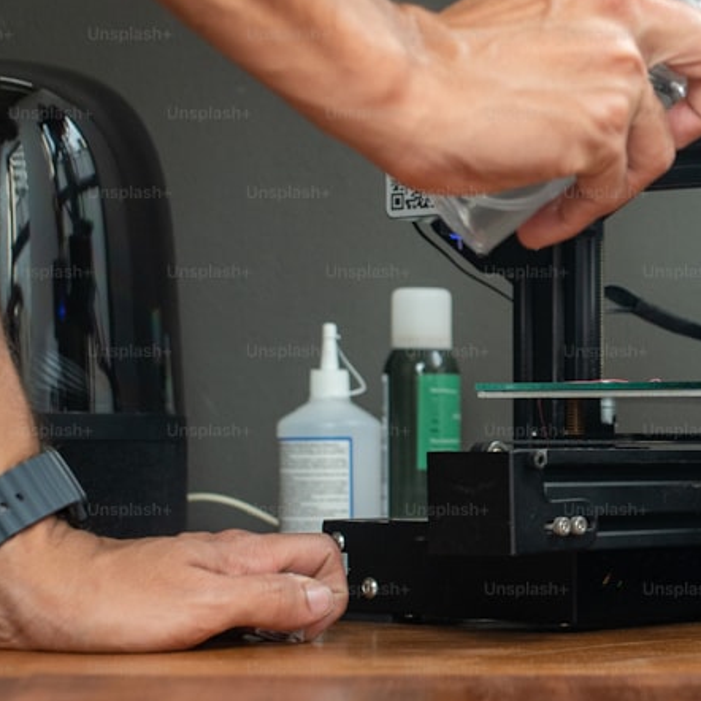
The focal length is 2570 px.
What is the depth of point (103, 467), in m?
1.123
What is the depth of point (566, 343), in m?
1.071
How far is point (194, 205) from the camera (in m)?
1.516
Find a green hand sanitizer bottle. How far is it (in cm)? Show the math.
Position in the image: (419, 394)
Edges: (411, 519), (427, 289)
Size in the image = √((427 − 411)² + (519 − 289)²) = 231 px
Real size ≈ 11.5 cm
Distance from the camera = focal length × real size / size in the image = 2570 × 11.5 / 231 = 127.9 cm
